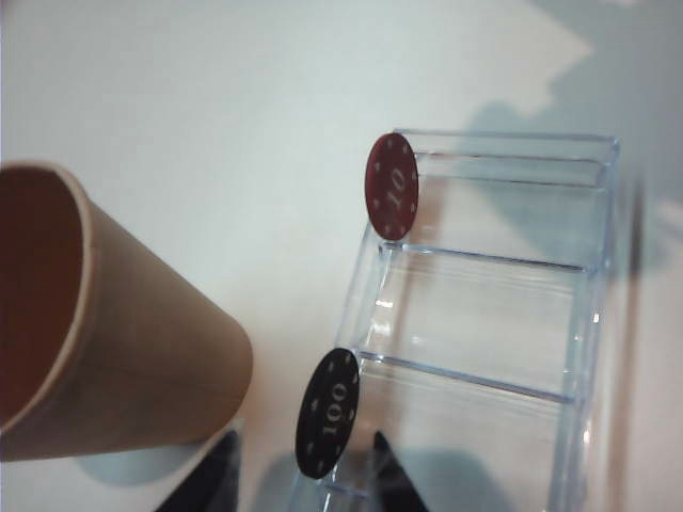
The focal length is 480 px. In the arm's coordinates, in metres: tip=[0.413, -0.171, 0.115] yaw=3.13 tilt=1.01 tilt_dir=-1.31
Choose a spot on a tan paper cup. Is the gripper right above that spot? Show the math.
Tan paper cup: at (122, 360)
Where the gripper would land: (409, 468)
Offset right in the image ≈ -0.045 m
Offset up in the image ≈ 0.019 m
Image right, in the arm's axes = (cos(yaw), sin(yaw)) = (cos(3.13), sin(3.13)) = (-1.000, 0.012)
Image up, in the arm's axes = (-sin(yaw), cos(yaw)) = (-0.012, -1.000)
Move = offset right × image right + offset up × image up = -0.045 × (-1.000, 0.012) + 0.019 × (-0.012, -1.000) = (0.045, -0.020) m
Target = tip + move = (0.413, -0.171) + (0.045, -0.020) = (0.458, -0.191) m
Length of the move = √(0.045² + (-0.020)²) = 0.049 m
Lined up (within 0.02 m)? 0.049 ≥ 0.02, so no
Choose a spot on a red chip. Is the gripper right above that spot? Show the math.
Red chip: at (392, 165)
Where the gripper would land: (409, 468)
Offset right in the image ≈ 0.006 m (as if seen from straight overhead; perspective puts the point's pixel left of the landing spot)
Offset up in the image ≈ 0.096 m
Image right, in the arm's axes = (cos(yaw), sin(yaw)) = (cos(3.13), sin(3.13)) = (-1.000, 0.012)
Image up, in the arm's axes = (-sin(yaw), cos(yaw)) = (-0.012, -1.000)
Move = offset right × image right + offset up × image up = 0.006 × (-1.000, 0.012) + 0.096 × (-0.012, -1.000) = (-0.007, -0.096) m
Target = tip + move = (0.413, -0.171) + (-0.007, -0.096) = (0.406, -0.267) m
Length of the move = √((-0.007)² + (-0.096)²) = 0.096 m
Lined up (within 0.02 m)? 0.096 ≥ 0.02, so no
